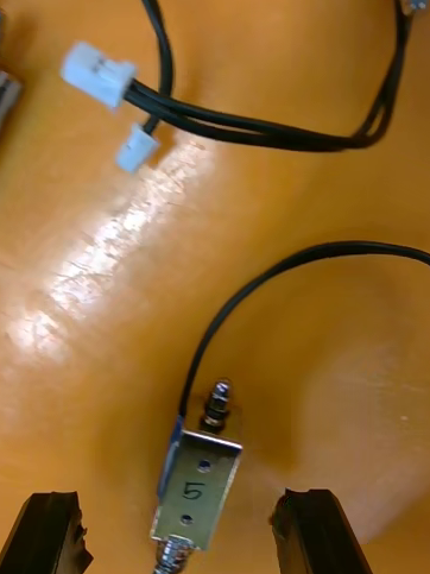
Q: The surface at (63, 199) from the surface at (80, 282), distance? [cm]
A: 1.9 cm.
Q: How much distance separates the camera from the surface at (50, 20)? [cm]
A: 9.1 cm.
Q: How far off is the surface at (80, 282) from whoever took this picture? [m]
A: 0.105 m.
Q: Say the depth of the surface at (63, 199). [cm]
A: 10.0 cm.
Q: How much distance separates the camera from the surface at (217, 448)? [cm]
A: 9.9 cm.
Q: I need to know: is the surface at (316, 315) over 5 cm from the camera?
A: Yes.
